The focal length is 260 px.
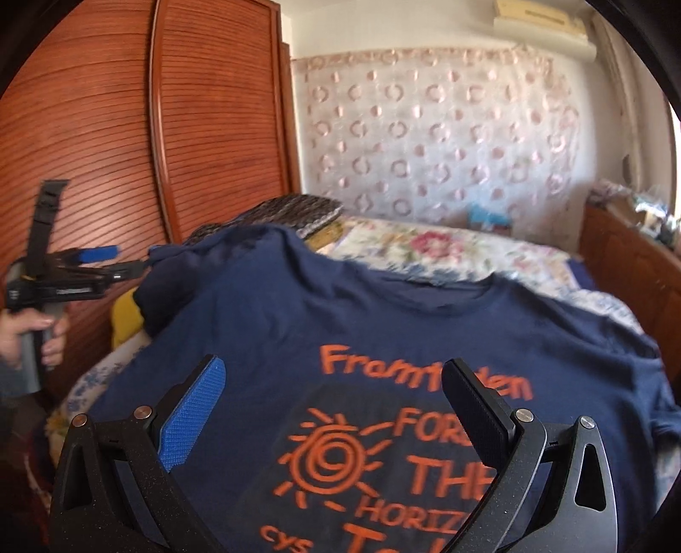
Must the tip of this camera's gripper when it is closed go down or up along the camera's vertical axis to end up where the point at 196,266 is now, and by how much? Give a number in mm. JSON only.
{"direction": "up", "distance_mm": 55}

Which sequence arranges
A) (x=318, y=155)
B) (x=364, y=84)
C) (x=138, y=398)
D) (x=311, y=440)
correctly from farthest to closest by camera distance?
(x=318, y=155) → (x=364, y=84) → (x=138, y=398) → (x=311, y=440)

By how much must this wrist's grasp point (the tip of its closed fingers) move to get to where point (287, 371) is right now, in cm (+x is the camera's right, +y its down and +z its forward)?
(-4.2, 4.2, 9.0)

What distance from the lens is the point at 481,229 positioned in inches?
62.82

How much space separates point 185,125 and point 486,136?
6.114 ft

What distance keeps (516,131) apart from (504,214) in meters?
0.66

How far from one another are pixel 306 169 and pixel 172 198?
5.482ft

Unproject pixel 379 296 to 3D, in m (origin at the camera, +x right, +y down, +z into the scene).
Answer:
(0.054, 0.017, 0.307)

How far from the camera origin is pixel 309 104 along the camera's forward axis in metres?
1.87

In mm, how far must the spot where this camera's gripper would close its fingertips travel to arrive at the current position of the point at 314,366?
104

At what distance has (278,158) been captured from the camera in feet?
3.90

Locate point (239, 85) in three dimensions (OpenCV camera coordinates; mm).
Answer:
(-397, -830, 825)

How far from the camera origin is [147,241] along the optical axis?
689 millimetres

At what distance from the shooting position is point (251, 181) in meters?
1.05

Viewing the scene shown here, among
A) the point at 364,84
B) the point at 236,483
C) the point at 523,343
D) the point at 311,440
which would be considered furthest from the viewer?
the point at 364,84

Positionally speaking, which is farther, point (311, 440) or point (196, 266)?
point (196, 266)

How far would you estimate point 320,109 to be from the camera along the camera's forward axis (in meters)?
1.86

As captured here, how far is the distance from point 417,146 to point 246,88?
1.33 metres

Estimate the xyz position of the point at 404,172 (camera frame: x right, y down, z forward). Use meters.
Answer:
(0.548, -0.847, 1.860)

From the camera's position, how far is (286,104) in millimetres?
1110

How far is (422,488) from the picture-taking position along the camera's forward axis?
0.12 metres

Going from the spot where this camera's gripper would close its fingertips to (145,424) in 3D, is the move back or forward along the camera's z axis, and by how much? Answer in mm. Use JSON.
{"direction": "back", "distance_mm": 74}

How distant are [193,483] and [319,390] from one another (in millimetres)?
126

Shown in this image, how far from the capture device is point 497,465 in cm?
5.3

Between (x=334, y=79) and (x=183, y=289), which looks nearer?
(x=183, y=289)

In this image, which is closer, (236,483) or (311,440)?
(236,483)

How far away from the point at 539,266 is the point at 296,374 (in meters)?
1.15
